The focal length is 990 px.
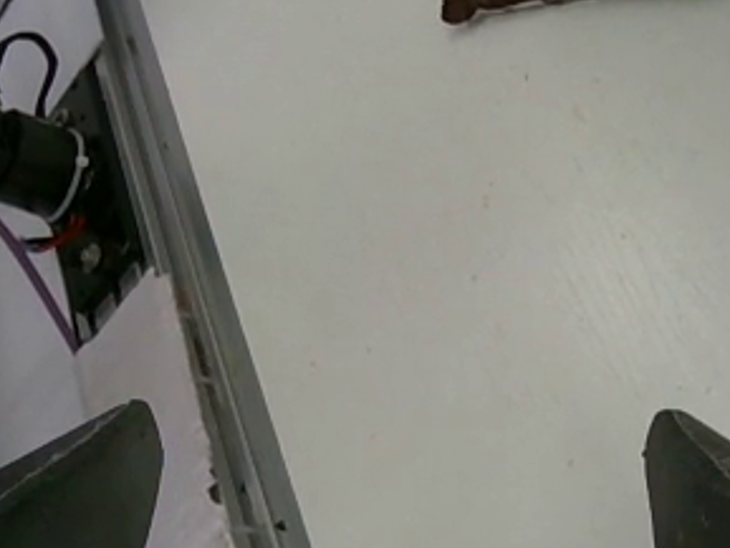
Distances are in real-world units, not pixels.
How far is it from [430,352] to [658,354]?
0.364 feet

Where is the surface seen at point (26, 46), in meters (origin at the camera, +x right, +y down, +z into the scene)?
(-0.282, -0.189, 0.860)

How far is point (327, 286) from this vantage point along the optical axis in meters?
0.486

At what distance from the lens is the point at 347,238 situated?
0.485 metres

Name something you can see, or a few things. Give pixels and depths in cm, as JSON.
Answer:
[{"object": "metal rail", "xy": [228, 463], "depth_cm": 50.4}]

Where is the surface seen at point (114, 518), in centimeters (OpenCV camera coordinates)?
(-3.2, 3.2, 13.0)

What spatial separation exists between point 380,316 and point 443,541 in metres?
0.111

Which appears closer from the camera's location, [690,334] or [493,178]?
[690,334]

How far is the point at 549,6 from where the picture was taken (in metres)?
0.429

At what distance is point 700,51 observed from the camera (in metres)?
0.364

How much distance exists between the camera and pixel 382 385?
43.7cm

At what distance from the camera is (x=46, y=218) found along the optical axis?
2.264 ft

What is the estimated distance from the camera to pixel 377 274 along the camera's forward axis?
0.462 meters

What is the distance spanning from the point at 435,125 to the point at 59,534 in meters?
0.370

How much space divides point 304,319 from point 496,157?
0.130m

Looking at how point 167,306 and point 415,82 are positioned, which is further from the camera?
point 167,306

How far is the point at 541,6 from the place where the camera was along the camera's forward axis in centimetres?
43.3
